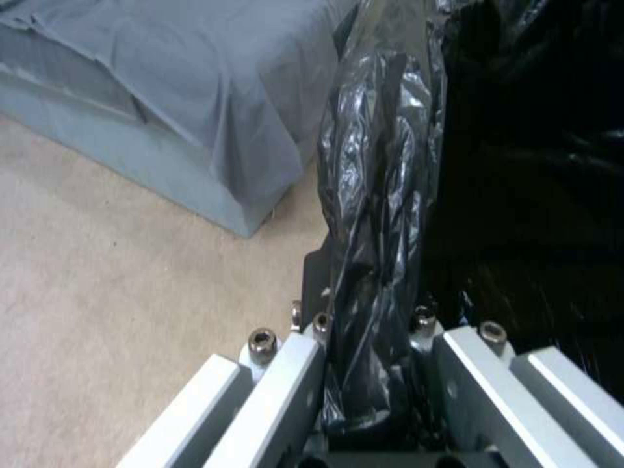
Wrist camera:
camera-to-point (112, 350) distance	56.6 cm
z offset point (289, 199) from point (90, 400)	25.2 cm
point (129, 351) camera depth	56.5 cm
d(point (289, 199), point (112, 350))	42.6 cm
point (56, 294) depth estimate	64.5 cm
camera depth of point (174, 324)	58.9 cm
point (43, 21) z-depth	65.4 cm
